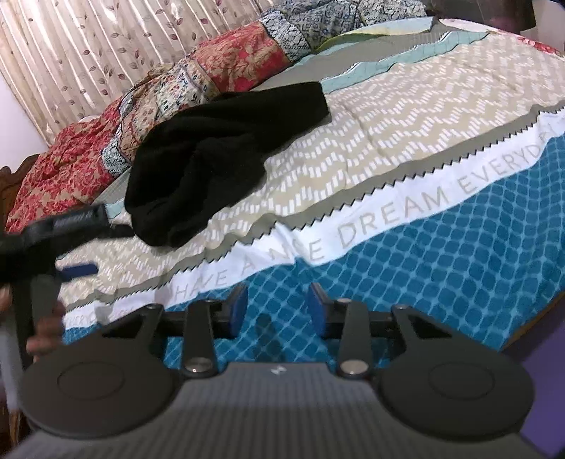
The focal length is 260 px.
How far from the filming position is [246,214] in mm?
278

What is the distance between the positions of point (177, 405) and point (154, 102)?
84.4 centimetres

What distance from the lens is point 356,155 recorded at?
0.827 ft

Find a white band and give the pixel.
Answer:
(353, 226)

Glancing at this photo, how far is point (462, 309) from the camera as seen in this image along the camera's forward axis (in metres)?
0.117

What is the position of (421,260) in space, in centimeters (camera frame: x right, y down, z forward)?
(9.4, 2.1, 15.1)

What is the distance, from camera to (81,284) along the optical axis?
15.37 inches

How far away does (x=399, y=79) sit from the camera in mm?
325

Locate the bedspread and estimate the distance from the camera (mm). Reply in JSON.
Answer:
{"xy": [388, 148], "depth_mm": 234}

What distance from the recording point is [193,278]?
254 millimetres

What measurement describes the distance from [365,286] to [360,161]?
0.133 meters

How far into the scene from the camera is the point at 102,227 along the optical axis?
21.6 centimetres

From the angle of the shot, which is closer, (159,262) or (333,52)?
(159,262)

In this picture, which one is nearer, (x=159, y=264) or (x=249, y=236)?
(x=249, y=236)

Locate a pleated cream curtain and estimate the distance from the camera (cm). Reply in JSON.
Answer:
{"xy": [88, 53], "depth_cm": 90.8}

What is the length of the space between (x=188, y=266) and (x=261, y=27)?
70.7cm

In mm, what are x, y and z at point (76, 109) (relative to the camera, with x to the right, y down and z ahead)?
(-1167, -689, 1092)

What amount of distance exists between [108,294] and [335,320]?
0.364m

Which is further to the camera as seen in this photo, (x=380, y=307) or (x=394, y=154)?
(x=394, y=154)

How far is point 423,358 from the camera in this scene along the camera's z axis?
0.173ft
